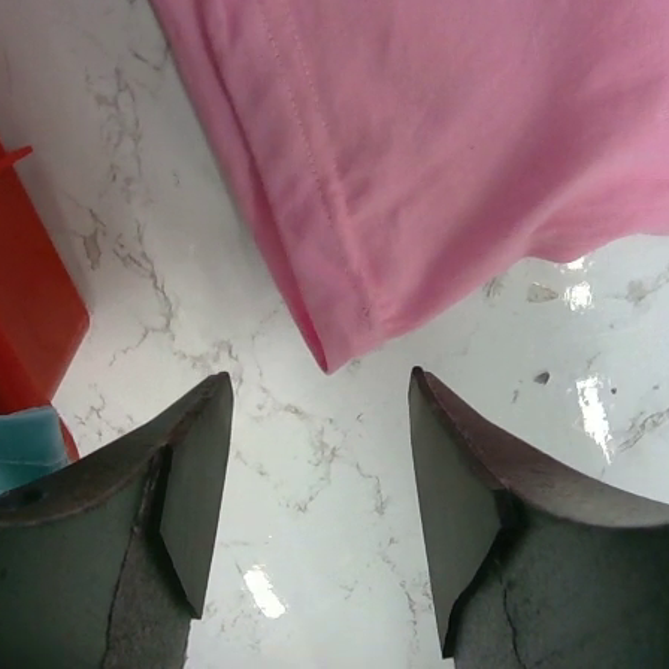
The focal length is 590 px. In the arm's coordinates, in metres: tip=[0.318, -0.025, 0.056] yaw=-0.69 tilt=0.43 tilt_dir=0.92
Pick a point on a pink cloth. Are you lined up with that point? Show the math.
Pink cloth: at (426, 120)
Going straight down, the gripper lands at: (319, 342)
Offset right in the picture: about 0.030 m
Offset up in the picture: about 0.058 m
Picture right, in the arm's axes = (cos(yaw), sin(yaw)) = (cos(-0.69), sin(-0.69)) = (0.771, -0.637)
Picture up, in the arm's axes = (-sin(yaw), cos(yaw)) = (0.637, 0.771)
Move = offset right * picture right + offset up * picture up = 0.030 * (0.771, -0.637) + 0.058 * (0.637, 0.771) = (0.060, 0.026) m
Goal = tip + move = (0.318, -0.025) + (0.060, 0.026) = (0.378, 0.001) m
Distance to move = sqrt(0.060^2 + 0.026^2) = 0.065 m
Lined up (within 0.02 m)? 0.065 >= 0.02, so no
